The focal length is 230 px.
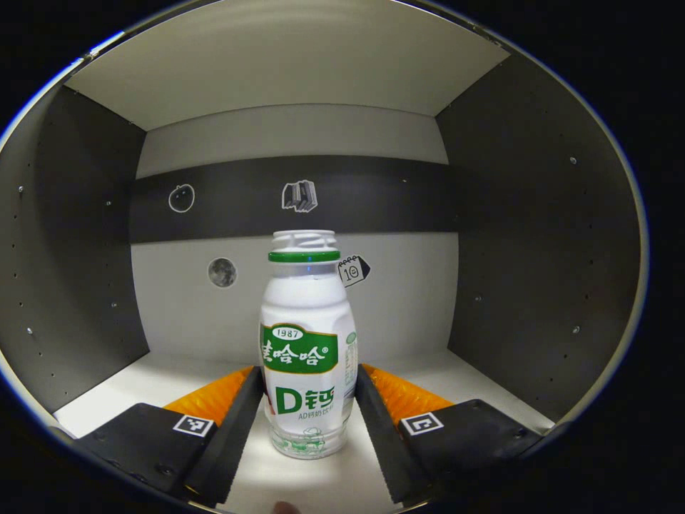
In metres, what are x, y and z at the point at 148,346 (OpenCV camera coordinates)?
(-0.316, 0.173, 0.249)

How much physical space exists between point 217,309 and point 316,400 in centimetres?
22.5

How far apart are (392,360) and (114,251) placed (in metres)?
0.45

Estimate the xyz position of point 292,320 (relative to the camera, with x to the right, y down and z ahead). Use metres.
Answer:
(-0.022, 0.033, 0.098)

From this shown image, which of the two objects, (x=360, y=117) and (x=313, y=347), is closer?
(x=313, y=347)

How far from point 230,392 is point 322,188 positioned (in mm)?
262

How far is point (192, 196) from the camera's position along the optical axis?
250 millimetres

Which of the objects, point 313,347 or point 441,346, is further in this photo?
point 441,346

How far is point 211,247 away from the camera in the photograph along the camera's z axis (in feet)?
0.85

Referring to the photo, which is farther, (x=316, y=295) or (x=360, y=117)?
(x=360, y=117)

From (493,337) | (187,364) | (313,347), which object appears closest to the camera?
(313,347)

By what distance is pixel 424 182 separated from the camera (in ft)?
0.97

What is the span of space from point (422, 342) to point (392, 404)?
0.801 ft

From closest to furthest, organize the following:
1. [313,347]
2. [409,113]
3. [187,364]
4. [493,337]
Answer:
[313,347]
[493,337]
[187,364]
[409,113]

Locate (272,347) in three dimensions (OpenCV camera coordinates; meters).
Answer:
(-0.033, 0.050, 0.099)

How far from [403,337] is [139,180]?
0.49 meters

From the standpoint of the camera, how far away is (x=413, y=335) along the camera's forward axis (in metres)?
0.30

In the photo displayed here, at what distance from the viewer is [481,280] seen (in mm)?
255

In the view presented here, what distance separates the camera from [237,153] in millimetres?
257

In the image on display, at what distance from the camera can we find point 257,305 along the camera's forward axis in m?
0.27

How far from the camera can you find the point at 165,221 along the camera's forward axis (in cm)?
24.5

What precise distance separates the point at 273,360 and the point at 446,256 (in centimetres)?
28.2

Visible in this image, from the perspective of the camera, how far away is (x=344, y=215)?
28.2cm
